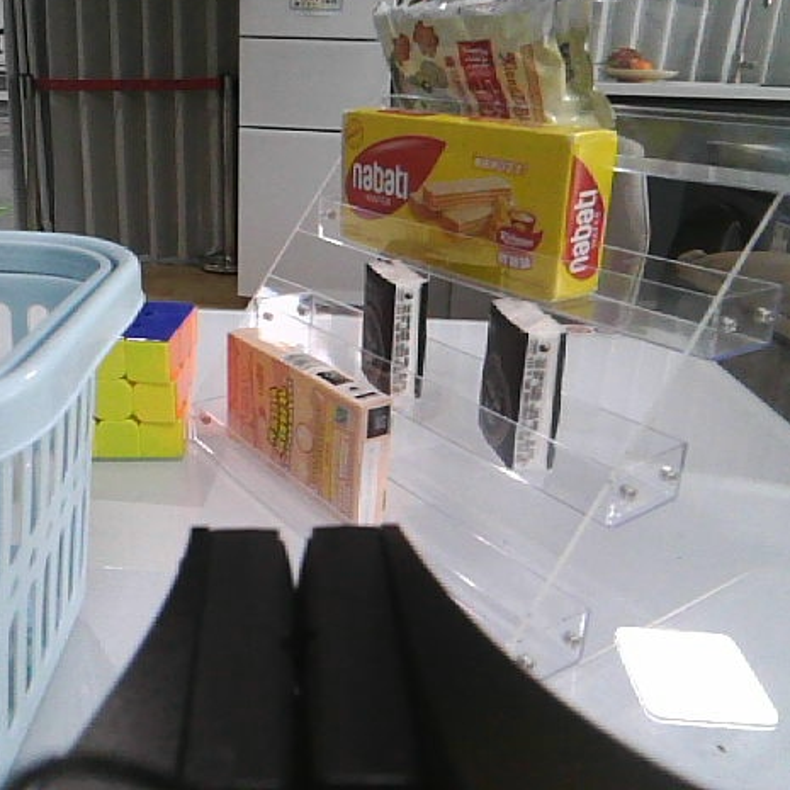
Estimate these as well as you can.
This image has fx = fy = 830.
**Question:** I need the width of the orange box at (491,203).
**Answer:** ~89 mm.

**Question:** Depth reading at the orange box at (491,203)?
**Answer:** ~483 mm.

